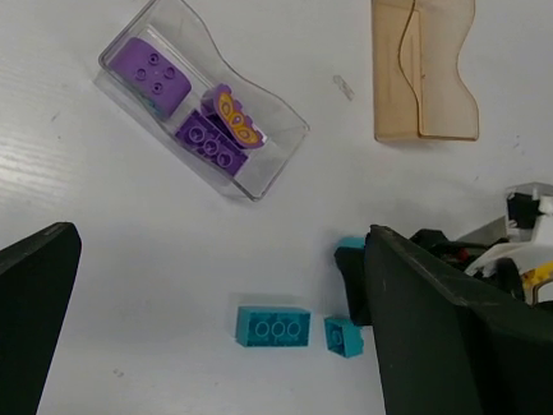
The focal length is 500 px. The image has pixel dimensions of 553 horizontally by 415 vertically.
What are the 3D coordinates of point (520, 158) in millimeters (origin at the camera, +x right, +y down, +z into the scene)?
(295, -60, 633)

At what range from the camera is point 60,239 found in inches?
5.39

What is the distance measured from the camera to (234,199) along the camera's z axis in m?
0.452

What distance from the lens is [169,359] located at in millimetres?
424

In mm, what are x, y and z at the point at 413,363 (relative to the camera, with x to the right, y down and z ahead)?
(26, 30, 101)

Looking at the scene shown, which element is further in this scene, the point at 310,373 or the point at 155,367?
the point at 310,373

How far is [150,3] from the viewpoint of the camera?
40.4 centimetres

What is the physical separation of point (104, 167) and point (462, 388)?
364 mm

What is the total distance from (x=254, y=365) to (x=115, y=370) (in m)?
0.126

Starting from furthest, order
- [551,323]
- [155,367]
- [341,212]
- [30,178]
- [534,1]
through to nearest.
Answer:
[534,1] → [341,212] → [155,367] → [30,178] → [551,323]

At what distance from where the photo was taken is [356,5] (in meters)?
0.513

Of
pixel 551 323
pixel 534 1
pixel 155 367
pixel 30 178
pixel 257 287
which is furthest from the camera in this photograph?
pixel 534 1

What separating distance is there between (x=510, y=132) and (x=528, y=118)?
0.125 ft

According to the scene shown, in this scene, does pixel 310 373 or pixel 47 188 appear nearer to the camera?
pixel 47 188

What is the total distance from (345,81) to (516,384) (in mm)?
473

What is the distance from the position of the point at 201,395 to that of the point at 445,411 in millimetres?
389

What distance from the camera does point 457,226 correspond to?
0.584 meters

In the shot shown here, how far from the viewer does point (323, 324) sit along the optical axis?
19.63 inches

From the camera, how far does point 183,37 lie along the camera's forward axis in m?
0.425

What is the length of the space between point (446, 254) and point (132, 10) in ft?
1.027

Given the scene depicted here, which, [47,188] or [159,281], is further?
[159,281]

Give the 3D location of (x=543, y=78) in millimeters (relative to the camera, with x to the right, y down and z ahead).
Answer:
(335, -163, 651)

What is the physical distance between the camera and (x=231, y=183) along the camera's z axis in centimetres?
45.0
